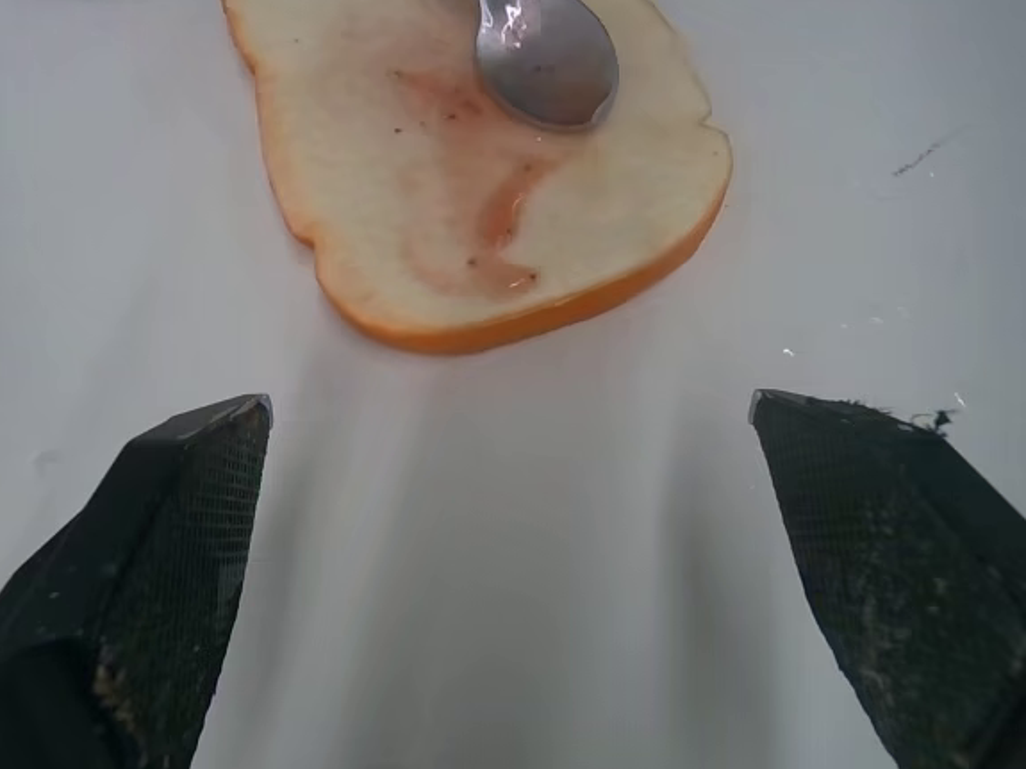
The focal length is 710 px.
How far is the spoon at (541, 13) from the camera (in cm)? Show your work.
Real size ≈ 2.6 cm
Edge pixels: (477, 35), (580, 1)
Apparent size = √((580 − 477)² + (35 − 1)²) = 108 px
Depth = focal length × real size ÷ apparent size = 710 × 2.6 ÷ 108 = 17.1 cm
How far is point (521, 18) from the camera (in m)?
0.166
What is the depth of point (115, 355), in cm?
16.2
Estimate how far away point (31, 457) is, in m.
0.155
